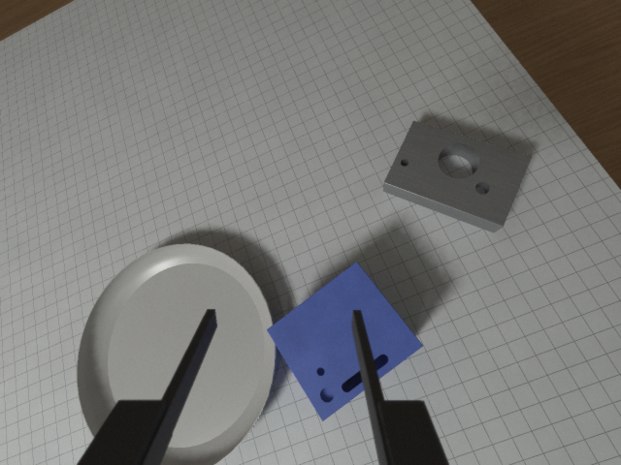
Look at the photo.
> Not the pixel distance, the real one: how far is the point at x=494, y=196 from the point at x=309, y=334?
9.6 inches
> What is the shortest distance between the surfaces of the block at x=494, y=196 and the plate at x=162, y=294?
7.4 inches
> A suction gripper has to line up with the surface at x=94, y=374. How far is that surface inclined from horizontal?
40 deg
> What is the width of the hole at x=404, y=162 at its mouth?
0.4 inches
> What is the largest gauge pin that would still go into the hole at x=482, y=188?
0.6 inches
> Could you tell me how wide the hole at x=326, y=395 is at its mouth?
0.5 inches
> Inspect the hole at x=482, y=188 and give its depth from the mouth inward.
0.5 inches
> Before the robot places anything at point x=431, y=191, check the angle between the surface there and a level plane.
0 deg
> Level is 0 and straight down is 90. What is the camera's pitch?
71 deg
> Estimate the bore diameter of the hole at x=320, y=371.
0.3 inches
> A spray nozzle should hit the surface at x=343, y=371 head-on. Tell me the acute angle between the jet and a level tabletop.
90 deg
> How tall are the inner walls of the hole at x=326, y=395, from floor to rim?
0.2 inches
